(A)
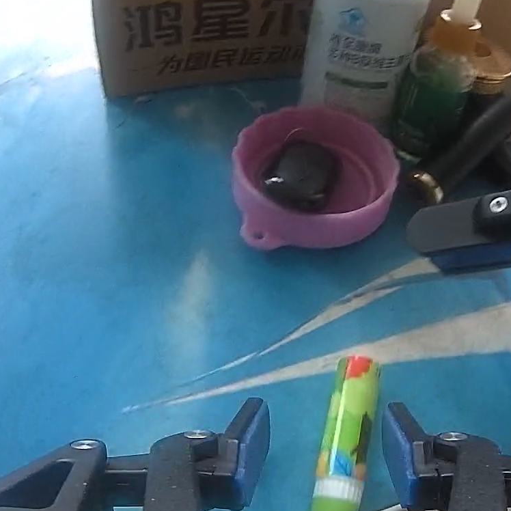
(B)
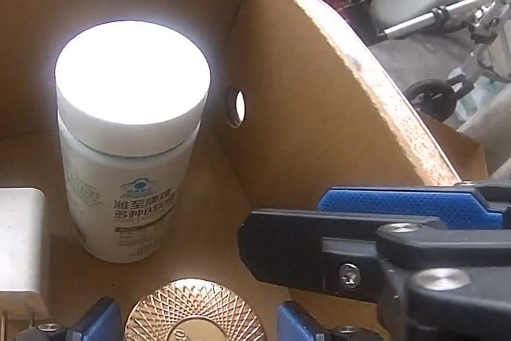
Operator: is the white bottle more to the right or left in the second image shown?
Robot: Left
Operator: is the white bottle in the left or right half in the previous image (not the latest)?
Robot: Right
